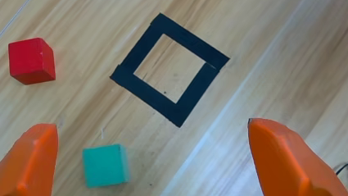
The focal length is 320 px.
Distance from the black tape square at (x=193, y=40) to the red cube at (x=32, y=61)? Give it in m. approx. 0.190 metres
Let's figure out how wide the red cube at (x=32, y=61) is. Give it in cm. approx. 5.2 centimetres
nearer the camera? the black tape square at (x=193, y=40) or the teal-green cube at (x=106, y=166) the teal-green cube
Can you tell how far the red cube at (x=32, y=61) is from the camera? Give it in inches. approx. 14.2 inches
